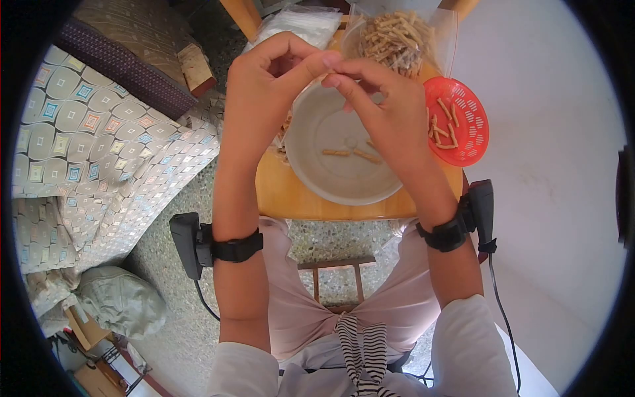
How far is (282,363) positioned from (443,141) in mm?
585

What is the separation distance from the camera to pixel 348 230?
78.6cm

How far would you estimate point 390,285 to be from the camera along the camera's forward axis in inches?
14.68

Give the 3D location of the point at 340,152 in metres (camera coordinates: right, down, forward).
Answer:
(0.030, -0.074, 0.329)

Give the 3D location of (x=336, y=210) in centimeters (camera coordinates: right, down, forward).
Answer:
(2.4, 2.3, 34.6)

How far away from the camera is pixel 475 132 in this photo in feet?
0.981

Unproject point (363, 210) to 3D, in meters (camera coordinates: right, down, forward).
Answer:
(0.070, 0.023, 0.343)

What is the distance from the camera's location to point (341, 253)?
2.616 ft

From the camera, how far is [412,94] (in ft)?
0.439

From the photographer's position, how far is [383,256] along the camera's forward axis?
793 mm

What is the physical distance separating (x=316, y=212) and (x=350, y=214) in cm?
5.9

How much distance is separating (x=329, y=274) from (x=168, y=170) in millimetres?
730

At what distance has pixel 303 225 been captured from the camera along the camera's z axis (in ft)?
2.606

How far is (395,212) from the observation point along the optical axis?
343mm

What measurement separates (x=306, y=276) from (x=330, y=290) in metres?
0.125

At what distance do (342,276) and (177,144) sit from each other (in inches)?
30.33

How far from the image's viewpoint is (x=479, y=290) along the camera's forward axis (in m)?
0.191
